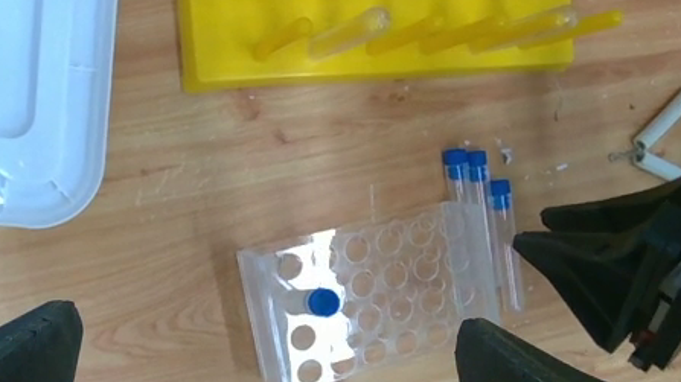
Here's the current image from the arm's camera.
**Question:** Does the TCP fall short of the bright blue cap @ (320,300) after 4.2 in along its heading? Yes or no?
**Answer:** No

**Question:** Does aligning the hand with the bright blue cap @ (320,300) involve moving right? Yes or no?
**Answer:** Yes

